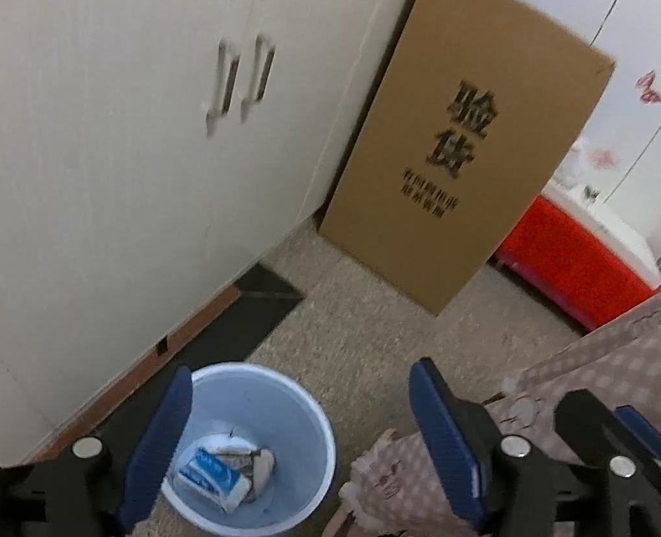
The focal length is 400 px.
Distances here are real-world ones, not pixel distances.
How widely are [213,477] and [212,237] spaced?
42.6 cm

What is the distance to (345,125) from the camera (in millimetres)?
891

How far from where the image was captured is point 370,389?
89.0 cm

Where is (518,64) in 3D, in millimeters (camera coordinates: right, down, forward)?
(391, -410, 667)

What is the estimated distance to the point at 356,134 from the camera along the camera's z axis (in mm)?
1011

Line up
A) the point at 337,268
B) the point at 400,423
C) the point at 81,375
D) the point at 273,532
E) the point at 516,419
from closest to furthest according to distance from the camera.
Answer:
the point at 516,419 < the point at 273,532 < the point at 81,375 < the point at 400,423 < the point at 337,268

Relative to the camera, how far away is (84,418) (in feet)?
1.993

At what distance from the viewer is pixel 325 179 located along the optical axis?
1013 millimetres

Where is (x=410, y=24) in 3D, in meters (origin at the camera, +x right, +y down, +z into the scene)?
(0.182, -0.521, 0.725)

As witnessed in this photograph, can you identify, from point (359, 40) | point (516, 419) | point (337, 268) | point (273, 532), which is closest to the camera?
point (516, 419)

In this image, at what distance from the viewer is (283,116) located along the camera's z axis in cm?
61.3

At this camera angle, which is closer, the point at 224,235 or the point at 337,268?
the point at 224,235

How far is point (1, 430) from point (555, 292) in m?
1.557

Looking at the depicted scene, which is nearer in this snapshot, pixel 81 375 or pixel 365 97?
pixel 81 375

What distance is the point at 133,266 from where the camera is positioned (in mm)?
498

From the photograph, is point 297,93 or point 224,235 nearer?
point 297,93

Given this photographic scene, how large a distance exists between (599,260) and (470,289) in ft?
1.567

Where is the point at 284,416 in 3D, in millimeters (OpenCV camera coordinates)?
(-70, 233, 593)

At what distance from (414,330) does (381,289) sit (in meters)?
0.152

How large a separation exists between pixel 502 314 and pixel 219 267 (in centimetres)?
93.0

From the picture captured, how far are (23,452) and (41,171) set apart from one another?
499 mm

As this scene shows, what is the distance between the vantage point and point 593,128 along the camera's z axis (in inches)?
46.87

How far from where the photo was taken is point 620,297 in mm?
1128
